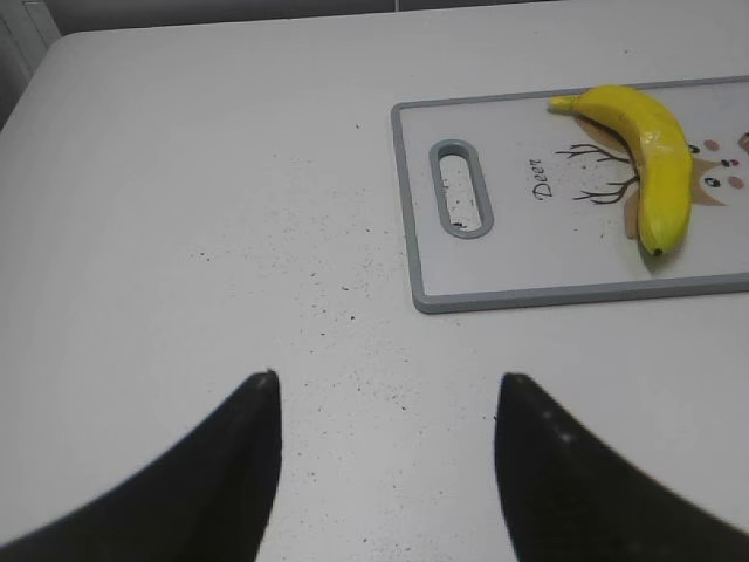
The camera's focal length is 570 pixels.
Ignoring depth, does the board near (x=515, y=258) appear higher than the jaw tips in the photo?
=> yes
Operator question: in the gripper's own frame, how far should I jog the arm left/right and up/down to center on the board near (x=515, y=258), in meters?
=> right by 0.094; down by 0.068
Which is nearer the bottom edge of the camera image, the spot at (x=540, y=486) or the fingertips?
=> the spot at (x=540, y=486)
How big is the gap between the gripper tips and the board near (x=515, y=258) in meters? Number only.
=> 0.309
